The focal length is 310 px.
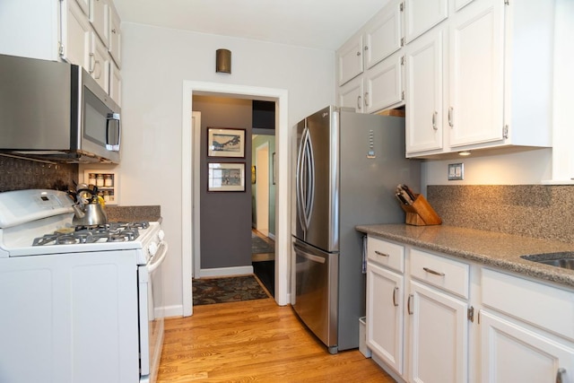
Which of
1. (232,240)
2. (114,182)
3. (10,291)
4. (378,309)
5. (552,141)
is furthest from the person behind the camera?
(232,240)

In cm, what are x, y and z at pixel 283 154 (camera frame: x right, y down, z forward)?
(-3, -35, 295)

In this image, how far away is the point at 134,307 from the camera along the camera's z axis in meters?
1.39

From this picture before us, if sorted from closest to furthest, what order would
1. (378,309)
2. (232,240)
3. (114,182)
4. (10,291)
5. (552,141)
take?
(10,291) < (552,141) < (378,309) < (114,182) < (232,240)

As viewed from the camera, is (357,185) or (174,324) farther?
(174,324)

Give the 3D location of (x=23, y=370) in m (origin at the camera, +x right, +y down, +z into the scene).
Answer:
(-1.11, 0.75, 1.29)

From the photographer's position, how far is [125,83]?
2.54 m

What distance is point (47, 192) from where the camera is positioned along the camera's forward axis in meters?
1.81

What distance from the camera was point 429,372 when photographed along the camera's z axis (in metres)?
1.50

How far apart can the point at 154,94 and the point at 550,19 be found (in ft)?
8.68

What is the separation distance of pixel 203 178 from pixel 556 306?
348 cm

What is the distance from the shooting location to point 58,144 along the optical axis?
136 cm

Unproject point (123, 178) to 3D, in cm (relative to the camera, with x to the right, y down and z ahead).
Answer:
(-135, -11, 254)

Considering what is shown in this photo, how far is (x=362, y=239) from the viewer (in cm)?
217

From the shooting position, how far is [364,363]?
6.59ft

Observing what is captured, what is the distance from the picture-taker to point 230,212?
393 cm

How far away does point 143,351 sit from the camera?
4.67 ft

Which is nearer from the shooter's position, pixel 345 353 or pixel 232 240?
pixel 345 353

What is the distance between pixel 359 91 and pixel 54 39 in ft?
6.91

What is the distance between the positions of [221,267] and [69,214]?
7.00ft

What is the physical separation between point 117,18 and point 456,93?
97.1 inches

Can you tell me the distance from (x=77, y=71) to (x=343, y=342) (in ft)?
7.20

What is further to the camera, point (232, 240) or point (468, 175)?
point (232, 240)
